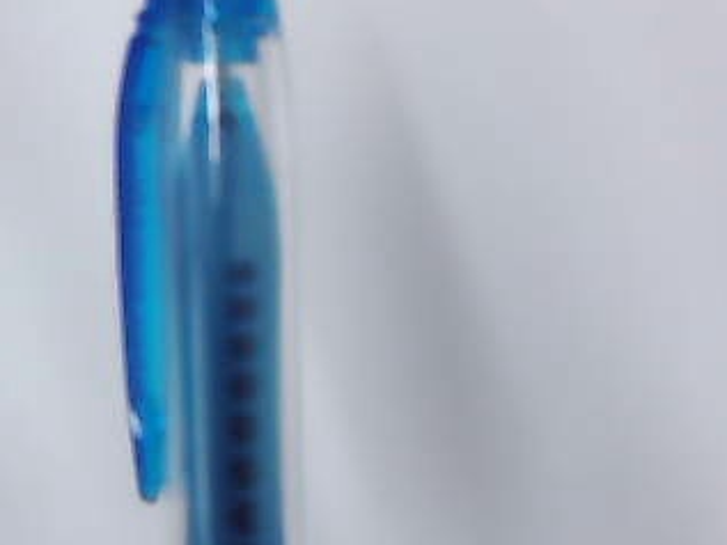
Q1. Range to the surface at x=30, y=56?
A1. 0.174 metres

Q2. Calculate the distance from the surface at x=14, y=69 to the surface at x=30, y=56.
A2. 0.004 metres

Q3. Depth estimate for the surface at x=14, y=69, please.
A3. 0.175 metres

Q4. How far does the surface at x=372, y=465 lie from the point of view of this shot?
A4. 0.182 metres

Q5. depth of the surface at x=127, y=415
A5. 0.183 metres

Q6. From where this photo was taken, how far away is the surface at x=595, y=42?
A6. 0.168 metres

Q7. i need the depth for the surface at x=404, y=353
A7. 0.178 metres

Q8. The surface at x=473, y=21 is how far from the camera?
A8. 0.169 metres

